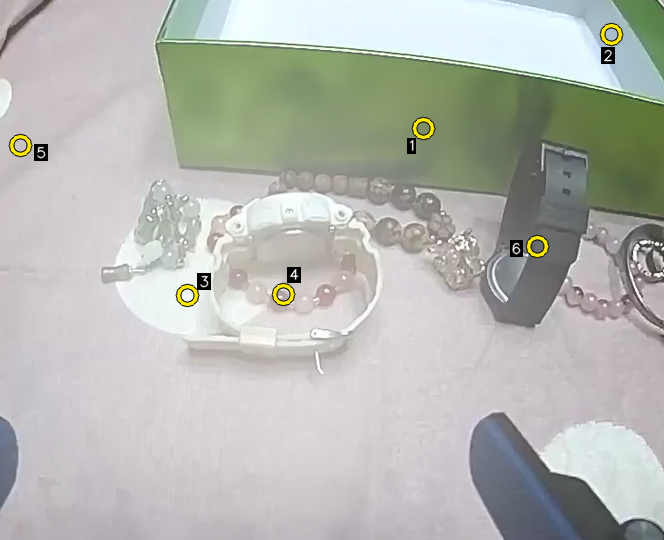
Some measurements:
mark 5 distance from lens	0.26 m
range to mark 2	0.34 m
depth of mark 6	0.20 m
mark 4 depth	0.22 m
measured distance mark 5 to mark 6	0.26 m
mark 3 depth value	0.22 m
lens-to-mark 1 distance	0.23 m
